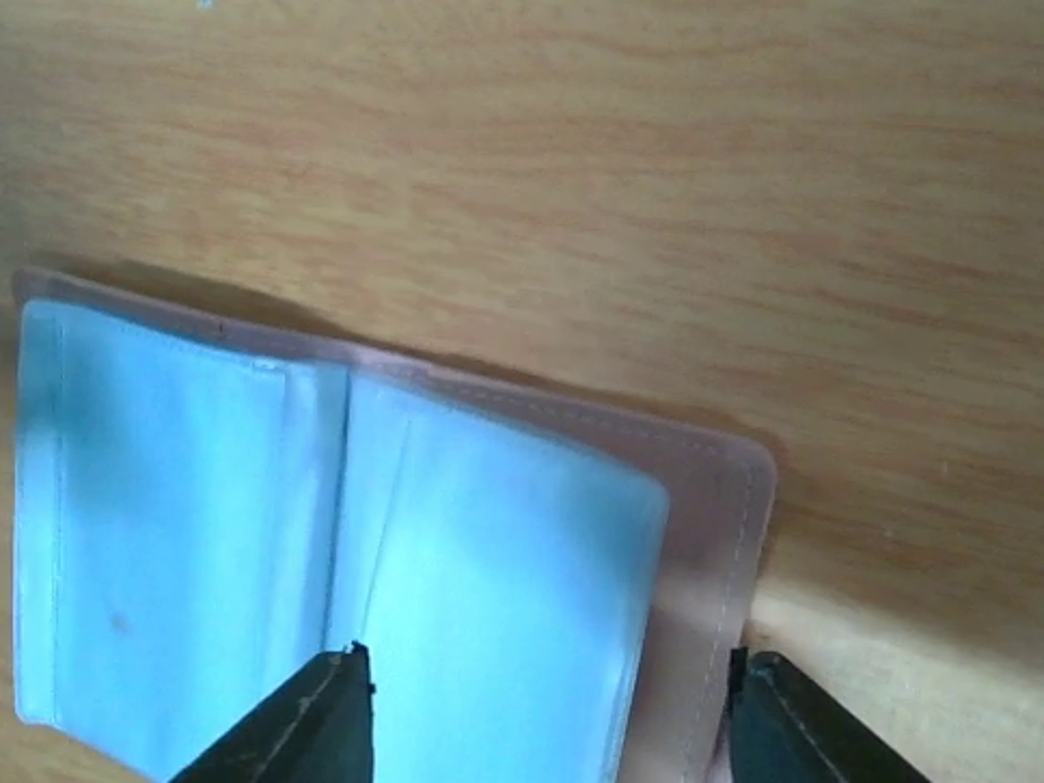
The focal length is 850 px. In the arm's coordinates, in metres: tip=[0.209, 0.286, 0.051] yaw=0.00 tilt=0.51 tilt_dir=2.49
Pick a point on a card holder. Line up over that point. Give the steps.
Card holder: pixel (240, 490)
Going straight down, the gripper lands at: (636, 601)
Gap right in the image ~ -0.073 m
Gap up in the image ~ 0.009 m
Image right, in the arm's axes = (cos(yaw), sin(yaw)) = (cos(0.00), sin(0.00)) = (1.000, 0.000)
Image up, in the arm's axes = (-sin(yaw), cos(yaw)) = (0.000, 1.000)
Move = gap right * image right + gap up * image up = -0.073 * (1.000, 0.000) + 0.009 * (0.000, 1.000) = (-0.073, 0.009) m
Goal = tip + move = (0.209, 0.286) + (-0.073, 0.009) = (0.136, 0.295) m
Distance to move = sqrt((-0.073)**2 + 0.009**2) = 0.074 m
Lined up before moving (within 0.02 m)? 0.074 >= 0.02, so no
